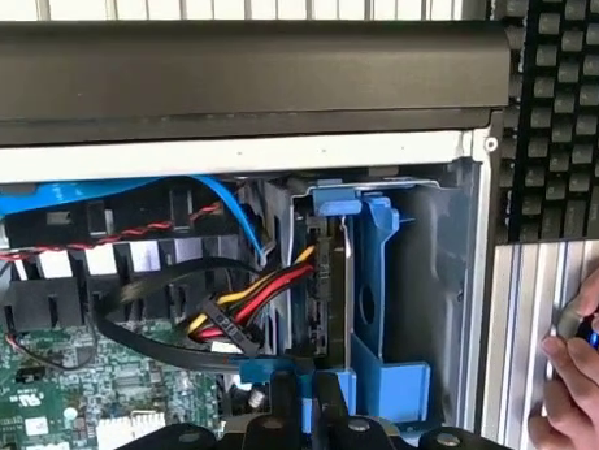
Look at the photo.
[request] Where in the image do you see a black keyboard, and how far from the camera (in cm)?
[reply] (576, 70), 34.6 centimetres
